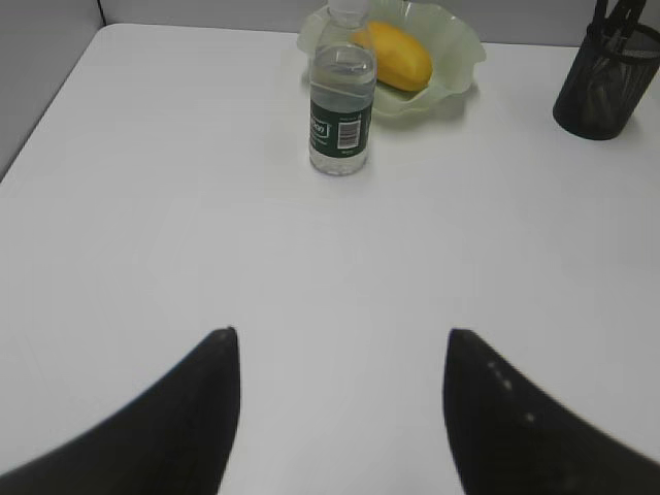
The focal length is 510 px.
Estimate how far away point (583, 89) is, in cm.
54.2
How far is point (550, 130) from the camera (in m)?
0.57
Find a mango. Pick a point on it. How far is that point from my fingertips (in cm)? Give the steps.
Where the fingertips would meet: at (340, 362), depth ≈ 12.0 cm
Mango: at (402, 57), depth ≈ 56.9 cm
Ahead = object depth − fingertip depth = 56.9 − 12.0 = 44.9 cm
Right of the fingertips ≈ 7.8 cm
Down from the fingertips ≈ -22.4 cm
Total distance = √(ahead² + right² + down²) = √(44.9² + 7.8² + (-22.4)²) = 50.8 cm
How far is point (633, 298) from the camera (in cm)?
42.7
